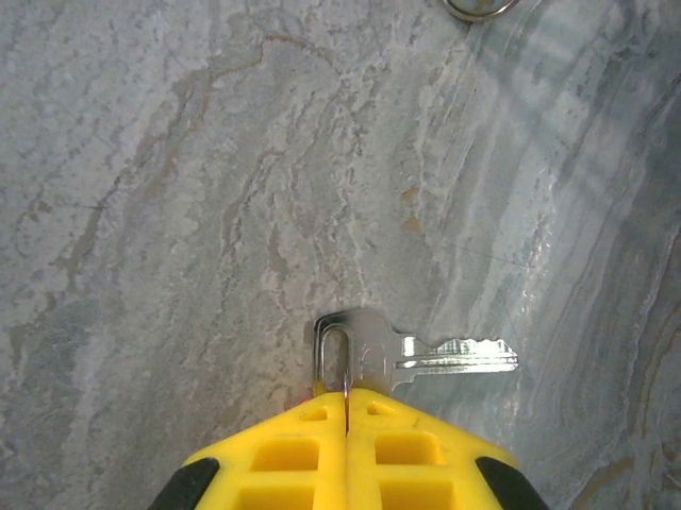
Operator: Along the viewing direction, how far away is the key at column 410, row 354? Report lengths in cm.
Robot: roughly 10.6 centimeters
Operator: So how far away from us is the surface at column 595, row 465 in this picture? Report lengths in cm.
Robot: roughly 11.0 centimeters
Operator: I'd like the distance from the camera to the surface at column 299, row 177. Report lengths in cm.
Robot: roughly 10.3 centimeters
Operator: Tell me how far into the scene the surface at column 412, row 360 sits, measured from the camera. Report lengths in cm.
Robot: roughly 10.6 centimeters
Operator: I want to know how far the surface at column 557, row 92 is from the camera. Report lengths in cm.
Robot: roughly 10.9 centimeters
